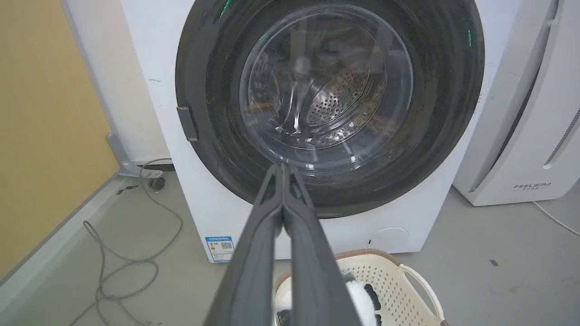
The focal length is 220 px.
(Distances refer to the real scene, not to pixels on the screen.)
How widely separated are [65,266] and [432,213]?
111.0 cm

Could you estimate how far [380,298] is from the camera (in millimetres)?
526

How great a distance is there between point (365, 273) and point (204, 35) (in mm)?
585

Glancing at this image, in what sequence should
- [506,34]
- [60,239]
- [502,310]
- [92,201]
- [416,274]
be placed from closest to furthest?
[506,34]
[416,274]
[502,310]
[60,239]
[92,201]

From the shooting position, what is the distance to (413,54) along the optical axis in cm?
35.4

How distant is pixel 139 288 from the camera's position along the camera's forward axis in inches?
24.06

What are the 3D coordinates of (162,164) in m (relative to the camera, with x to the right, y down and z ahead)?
(-0.597, 0.036, 1.059)

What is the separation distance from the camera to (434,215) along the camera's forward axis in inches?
21.52

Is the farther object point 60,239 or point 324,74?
point 60,239

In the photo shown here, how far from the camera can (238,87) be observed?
0.390 metres

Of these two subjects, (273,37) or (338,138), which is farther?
(338,138)

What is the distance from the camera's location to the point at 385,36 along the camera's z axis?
0.352 metres

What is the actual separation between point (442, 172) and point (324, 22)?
0.395 metres

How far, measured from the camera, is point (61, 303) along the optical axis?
575 millimetres

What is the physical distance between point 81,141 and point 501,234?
1.511m

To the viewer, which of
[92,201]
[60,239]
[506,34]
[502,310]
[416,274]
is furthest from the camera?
[92,201]

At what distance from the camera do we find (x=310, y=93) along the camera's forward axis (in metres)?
0.427

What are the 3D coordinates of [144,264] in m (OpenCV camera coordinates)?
(-0.443, 0.334, 0.676)

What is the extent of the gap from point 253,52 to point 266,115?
11.7 cm

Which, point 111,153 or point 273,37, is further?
point 111,153

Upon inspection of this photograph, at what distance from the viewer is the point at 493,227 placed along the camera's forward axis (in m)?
0.710

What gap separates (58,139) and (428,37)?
3.532 feet

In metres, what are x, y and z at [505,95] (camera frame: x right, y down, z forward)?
(0.644, -0.181, 0.618)
